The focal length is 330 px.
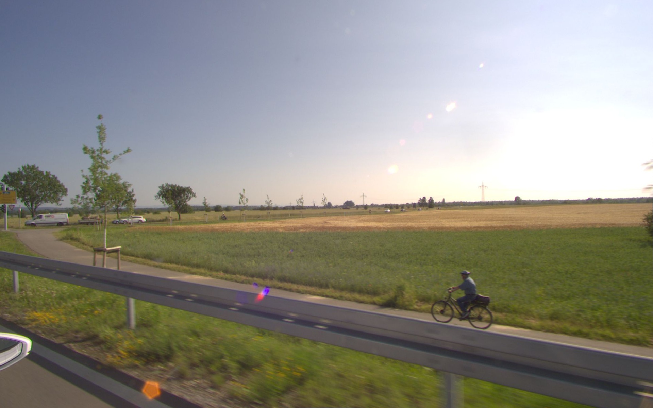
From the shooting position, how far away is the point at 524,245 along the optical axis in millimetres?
26702

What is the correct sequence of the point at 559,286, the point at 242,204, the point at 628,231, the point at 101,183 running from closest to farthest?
1. the point at 101,183
2. the point at 559,286
3. the point at 628,231
4. the point at 242,204

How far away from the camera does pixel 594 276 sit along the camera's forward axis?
16.1m

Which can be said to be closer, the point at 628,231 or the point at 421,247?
the point at 421,247

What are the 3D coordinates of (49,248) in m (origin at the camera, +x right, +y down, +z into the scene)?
(-24.32, 3.20, 29.28)

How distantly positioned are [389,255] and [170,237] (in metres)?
24.0

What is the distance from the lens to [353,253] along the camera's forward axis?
23691mm

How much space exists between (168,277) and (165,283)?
1495mm

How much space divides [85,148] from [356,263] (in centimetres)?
1401

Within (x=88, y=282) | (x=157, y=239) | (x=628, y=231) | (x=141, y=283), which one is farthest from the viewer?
(x=628, y=231)

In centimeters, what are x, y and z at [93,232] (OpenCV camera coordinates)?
(-2665, 246, 3802)

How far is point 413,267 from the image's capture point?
18.3 meters

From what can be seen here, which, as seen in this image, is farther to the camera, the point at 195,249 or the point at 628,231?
the point at 628,231

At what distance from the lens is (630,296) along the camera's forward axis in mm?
12787

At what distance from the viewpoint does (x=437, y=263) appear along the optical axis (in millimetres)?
19750

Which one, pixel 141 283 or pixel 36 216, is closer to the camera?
pixel 141 283

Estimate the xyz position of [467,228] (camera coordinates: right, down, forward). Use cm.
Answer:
(1886, 232, 4488)

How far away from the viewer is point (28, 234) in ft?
130

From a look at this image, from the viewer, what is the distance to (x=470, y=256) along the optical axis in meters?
21.8

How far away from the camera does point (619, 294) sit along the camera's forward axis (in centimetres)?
1277

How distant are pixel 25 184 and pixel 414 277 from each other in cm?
8038

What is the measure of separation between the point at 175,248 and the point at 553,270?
969 inches

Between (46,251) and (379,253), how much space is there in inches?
1041
